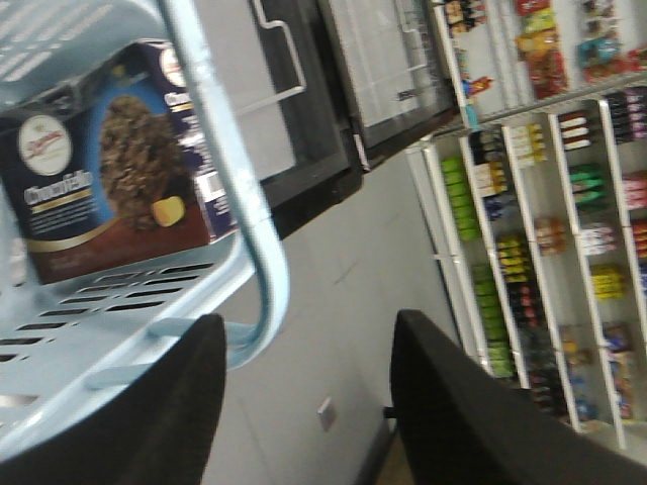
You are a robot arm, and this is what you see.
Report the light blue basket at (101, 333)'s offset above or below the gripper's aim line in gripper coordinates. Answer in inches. Down: 2.9 inches.
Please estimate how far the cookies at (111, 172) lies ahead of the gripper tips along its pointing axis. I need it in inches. 7.8 inches.
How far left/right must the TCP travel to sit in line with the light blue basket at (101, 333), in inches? Left: 4.1 inches.
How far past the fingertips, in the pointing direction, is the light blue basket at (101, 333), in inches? 4.5 inches.
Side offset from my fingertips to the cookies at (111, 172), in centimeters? Left: 12.0 centimeters.
